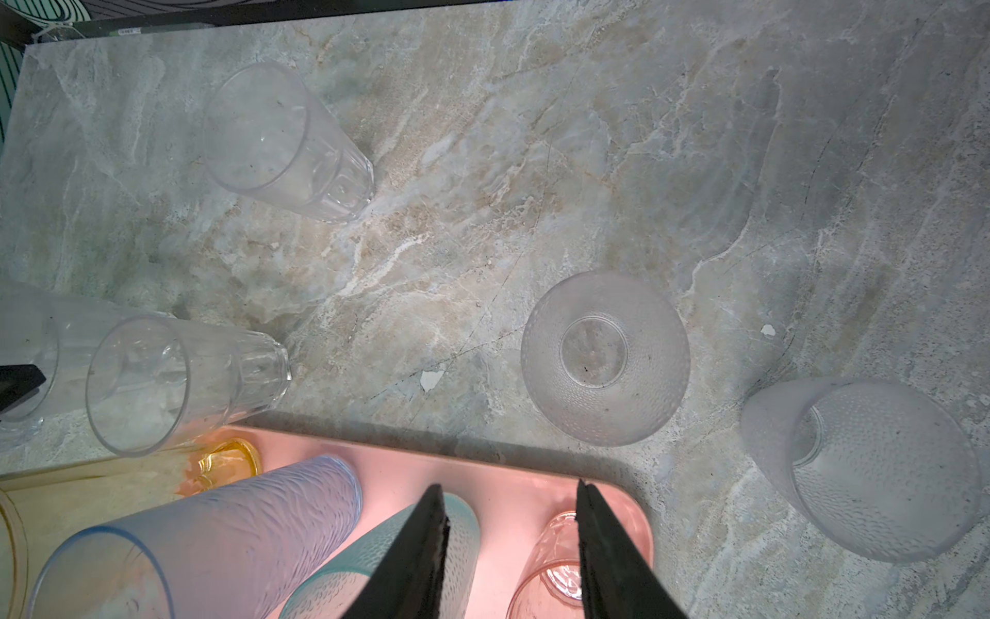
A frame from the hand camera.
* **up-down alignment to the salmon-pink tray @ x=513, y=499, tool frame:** 6 inches down
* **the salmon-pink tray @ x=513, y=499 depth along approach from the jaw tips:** 4 inches
